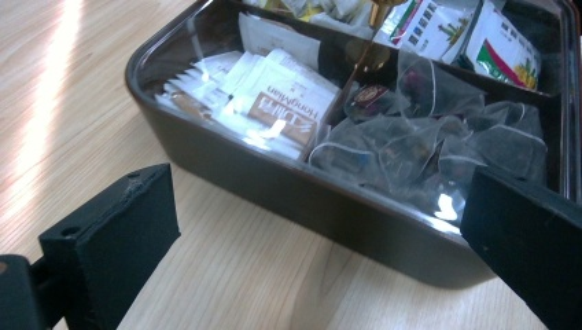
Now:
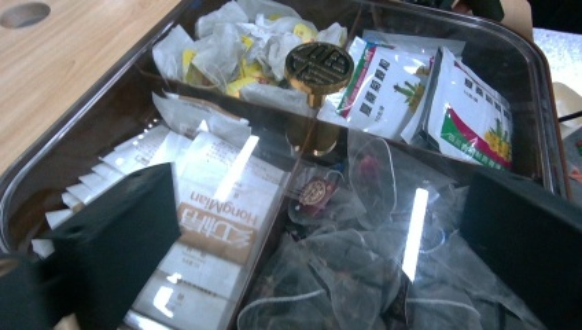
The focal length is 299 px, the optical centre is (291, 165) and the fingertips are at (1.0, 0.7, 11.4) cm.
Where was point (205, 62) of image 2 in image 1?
out of view
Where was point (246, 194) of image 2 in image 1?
[309, 96]
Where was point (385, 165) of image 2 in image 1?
[428, 76]
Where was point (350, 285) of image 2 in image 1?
[393, 155]
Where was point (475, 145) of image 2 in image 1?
[505, 73]
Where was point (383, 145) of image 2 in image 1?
[428, 62]
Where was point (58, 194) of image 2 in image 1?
[161, 83]
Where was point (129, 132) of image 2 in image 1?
[213, 50]
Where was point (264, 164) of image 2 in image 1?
[324, 79]
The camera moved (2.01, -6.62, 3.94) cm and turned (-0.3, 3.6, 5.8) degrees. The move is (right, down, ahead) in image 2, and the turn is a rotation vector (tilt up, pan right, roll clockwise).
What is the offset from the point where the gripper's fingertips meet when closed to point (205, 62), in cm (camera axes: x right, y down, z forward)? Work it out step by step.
Same point in image 1: out of view, so can't triangulate
Depth ≈ 19.6 cm
Right of the camera = (x - centre x) * depth / focal length = (205 - 291) * 19.6 / 299 = -5.6 cm
Down from the camera = (y - centre y) * depth / focal length = (62 - 165) * 19.6 / 299 = -6.8 cm
From the fingertips = (right, down, depth) - fingertips = (-5.6, -6.8, 19.6) - (1.0, 0.7, 11.4) = (-6.6, -7.5, 8.2) cm
If I closed now, would that point be between the fingertips? no
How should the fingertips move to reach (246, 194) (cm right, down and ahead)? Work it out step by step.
Same point in image 1: (309, 96)
Lens distortion: small
With the camera's turn undone = (309, 96) rotated by (0.3, -3.6, -5.8) degrees = (283, 94)
Disparity in y = 94 - 194 = -100 px
Pixels from centre = 94 - 165 = -71 px
Depth = (focal length * move down - pixels from centre * move ahead) / disparity = (299 * (-6.62) - (-71) * 3.94) / (-100) = (-1979.38 - (-279.74)) / (-100) = -1699.64 / (-100) = 17.0 cm
Right of the camera = (x - centre x) * depth / focal length = (246 - 291) * 17.0 / 299 = -2.6 cm
Down from the camera = (y - centre y) * depth / focal length = (194 - 165) * 17.0 / 299 = 1.6 cm
From the fingertips = (right, down, depth) - fingertips = (-2.6, 1.6, 17.0) - (1.0, 0.7, 11.4) = (-3.6, 0.9, 5.6) cm
If I closed now, would that point be between the fingertips? no
